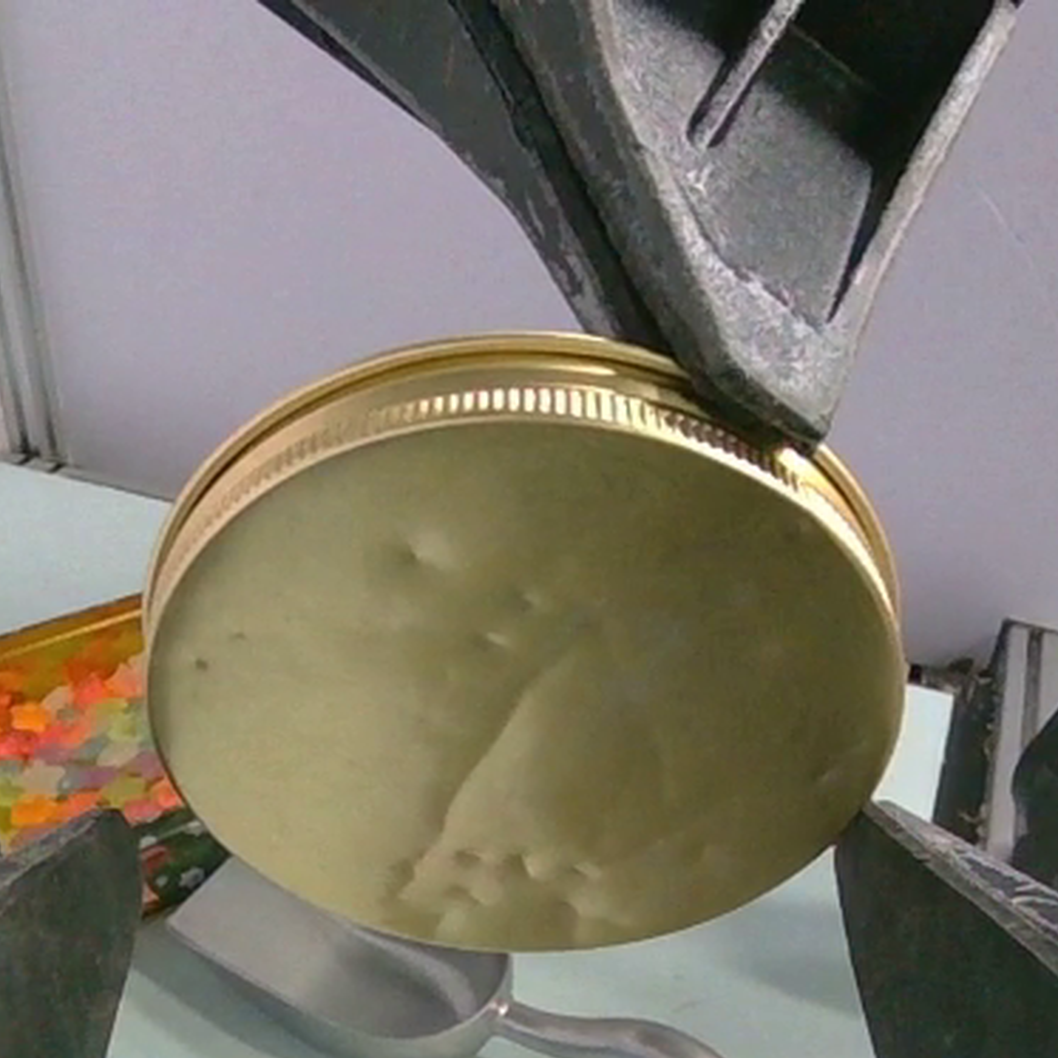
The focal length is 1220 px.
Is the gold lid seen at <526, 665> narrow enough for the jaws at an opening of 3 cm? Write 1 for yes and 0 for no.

0

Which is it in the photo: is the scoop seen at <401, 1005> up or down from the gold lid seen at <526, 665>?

Down

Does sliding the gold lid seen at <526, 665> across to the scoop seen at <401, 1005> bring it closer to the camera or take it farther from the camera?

Farther

